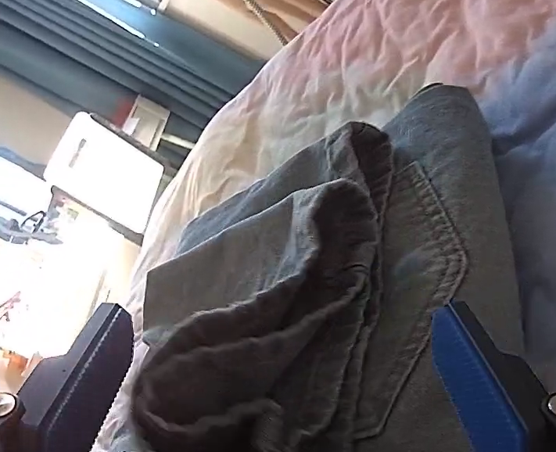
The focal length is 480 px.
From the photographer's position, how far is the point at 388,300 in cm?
20.3

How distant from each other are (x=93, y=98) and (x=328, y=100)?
1.74 metres

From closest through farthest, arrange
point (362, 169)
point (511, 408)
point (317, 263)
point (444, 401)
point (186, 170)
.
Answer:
1. point (511, 408)
2. point (444, 401)
3. point (317, 263)
4. point (362, 169)
5. point (186, 170)

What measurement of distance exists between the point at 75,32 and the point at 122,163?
26.88 inches

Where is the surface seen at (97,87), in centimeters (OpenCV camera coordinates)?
(-78.8, -58.6, 191.1)

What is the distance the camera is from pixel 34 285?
57.75 inches

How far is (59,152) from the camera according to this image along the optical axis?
4.292 feet

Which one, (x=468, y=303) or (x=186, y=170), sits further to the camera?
(x=186, y=170)

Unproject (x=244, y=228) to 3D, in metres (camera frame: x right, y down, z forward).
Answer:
(-0.020, 0.002, 0.284)

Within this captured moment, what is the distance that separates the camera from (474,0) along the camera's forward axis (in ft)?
1.07

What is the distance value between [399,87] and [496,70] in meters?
0.11

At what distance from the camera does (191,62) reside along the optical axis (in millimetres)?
1740

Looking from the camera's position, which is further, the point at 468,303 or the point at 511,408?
the point at 468,303

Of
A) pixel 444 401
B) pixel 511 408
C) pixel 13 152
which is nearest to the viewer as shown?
pixel 511 408

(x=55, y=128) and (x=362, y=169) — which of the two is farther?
(x=55, y=128)

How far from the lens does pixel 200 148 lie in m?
0.69

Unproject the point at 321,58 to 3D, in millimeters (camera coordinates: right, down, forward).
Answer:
(49, -185, 507)

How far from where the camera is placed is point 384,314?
7.87 inches

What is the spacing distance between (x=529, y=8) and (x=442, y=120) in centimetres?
12.1

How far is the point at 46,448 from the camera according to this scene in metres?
0.07

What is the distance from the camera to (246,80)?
1.84 metres

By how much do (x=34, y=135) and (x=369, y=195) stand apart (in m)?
2.06

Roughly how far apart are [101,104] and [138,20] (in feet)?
1.48
